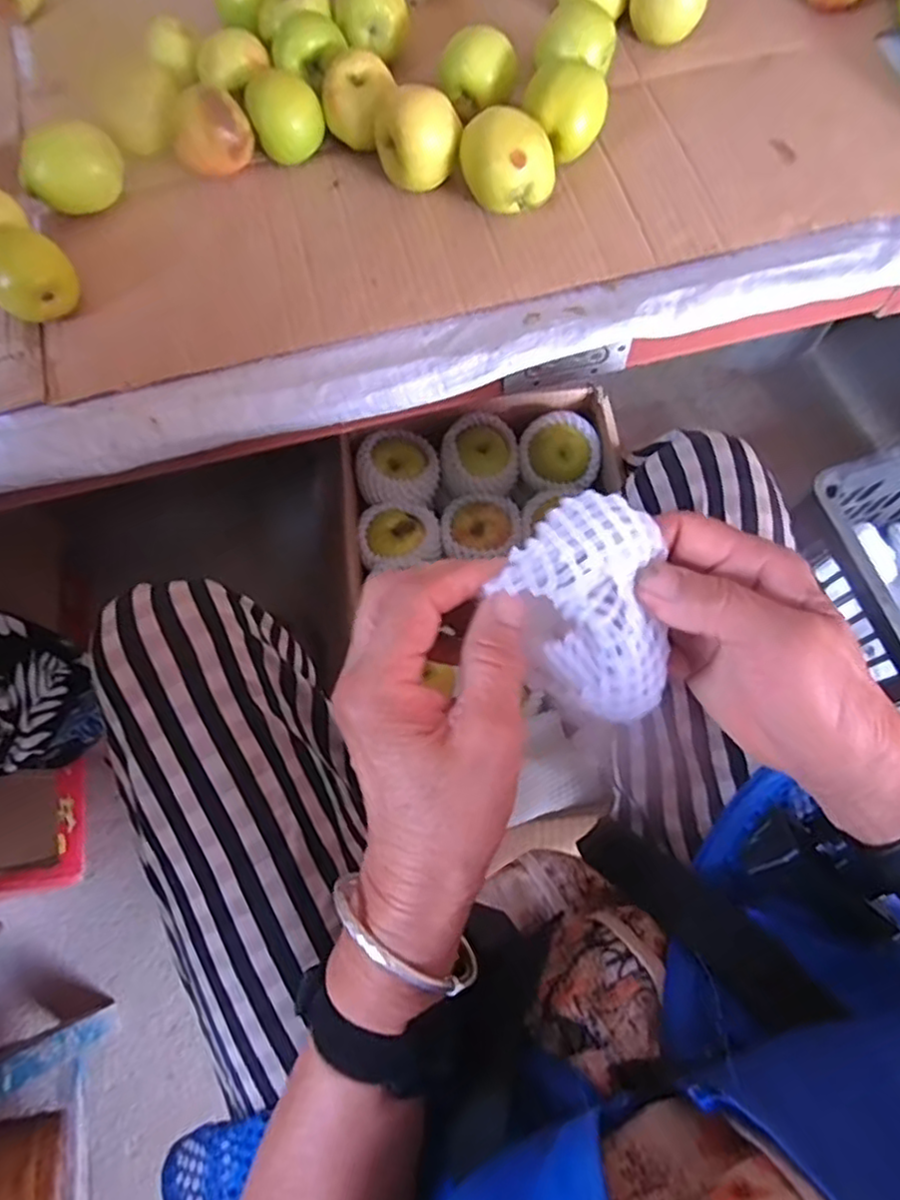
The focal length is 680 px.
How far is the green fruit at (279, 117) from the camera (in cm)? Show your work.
Endpoints: (283, 71), (283, 167)
Real size ≈ 7.8 cm
Size in pixels = 167 - 71 = 96 px
Distance from the camera = focal length * real size / size in pixels = 680 * 7.8 / 96 = 55.2 cm
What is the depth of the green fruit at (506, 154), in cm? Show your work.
Endpoints: (506, 106), (506, 215)
Real size ≈ 8.3 cm
Size in pixels = 215 - 106 = 109 px
Distance from the camera = focal length * real size / size in pixels = 680 * 8.3 / 109 = 51.8 cm
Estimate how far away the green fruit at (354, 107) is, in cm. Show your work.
Endpoints: (358, 49), (358, 152)
Real size ≈ 8.3 cm
Size in pixels = 152 - 49 = 103 px
Distance from the camera = focal length * real size / size in pixels = 680 * 8.3 / 103 = 54.8 cm
